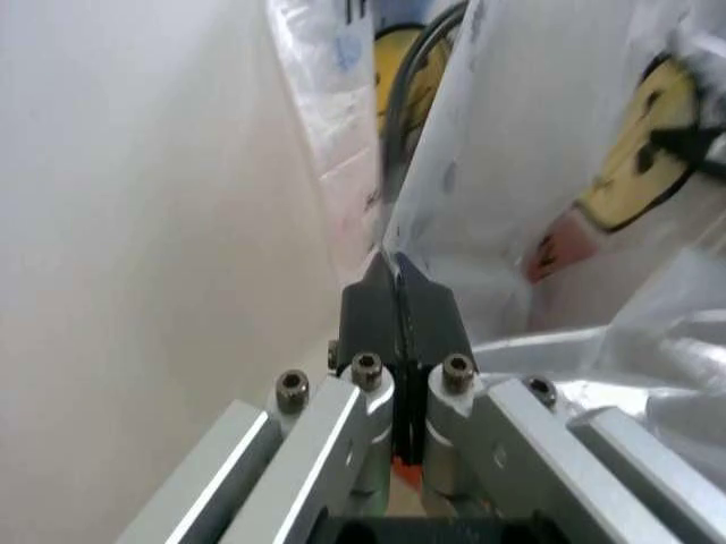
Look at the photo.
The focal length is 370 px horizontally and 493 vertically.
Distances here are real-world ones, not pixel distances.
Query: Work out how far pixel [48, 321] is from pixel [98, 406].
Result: The distance is about 98 millimeters.
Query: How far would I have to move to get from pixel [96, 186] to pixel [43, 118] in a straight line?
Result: Roughly 54 millimeters in a straight line.
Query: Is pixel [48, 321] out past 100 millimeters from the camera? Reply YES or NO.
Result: YES
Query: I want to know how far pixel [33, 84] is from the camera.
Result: Maybe 295 millimeters.
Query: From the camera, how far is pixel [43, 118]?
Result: 306 millimeters or so.
